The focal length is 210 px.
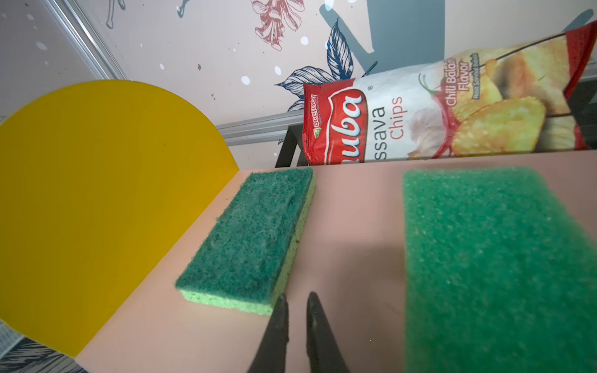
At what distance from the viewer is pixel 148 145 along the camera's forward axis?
0.583ft

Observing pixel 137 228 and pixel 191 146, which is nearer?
pixel 137 228

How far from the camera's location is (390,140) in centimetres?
23.9

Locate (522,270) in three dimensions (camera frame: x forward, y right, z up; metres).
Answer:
(0.083, 0.090, -0.033)

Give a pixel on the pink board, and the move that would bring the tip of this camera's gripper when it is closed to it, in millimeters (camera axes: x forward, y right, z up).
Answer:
[355, 226], offset (56, 43, 22)

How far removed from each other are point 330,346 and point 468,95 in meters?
0.230

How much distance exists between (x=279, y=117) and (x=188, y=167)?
0.197m

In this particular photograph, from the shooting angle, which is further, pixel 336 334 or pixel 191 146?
pixel 191 146

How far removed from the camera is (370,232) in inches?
5.62

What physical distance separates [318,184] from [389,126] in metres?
0.107

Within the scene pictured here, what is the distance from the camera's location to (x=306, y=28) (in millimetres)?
309

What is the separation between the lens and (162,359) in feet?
0.391

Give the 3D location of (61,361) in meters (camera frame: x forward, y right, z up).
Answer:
(0.416, -0.470, -0.332)

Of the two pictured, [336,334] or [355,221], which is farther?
[355,221]

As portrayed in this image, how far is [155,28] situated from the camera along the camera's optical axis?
38.9cm

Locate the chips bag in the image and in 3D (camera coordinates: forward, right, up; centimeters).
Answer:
(420, 109), at (21.4, 12.6, 7.1)

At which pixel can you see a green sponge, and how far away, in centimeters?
[249, 238], 14.5 centimeters

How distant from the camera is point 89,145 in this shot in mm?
144

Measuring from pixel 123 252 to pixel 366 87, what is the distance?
274 millimetres

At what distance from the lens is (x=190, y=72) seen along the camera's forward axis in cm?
41.9
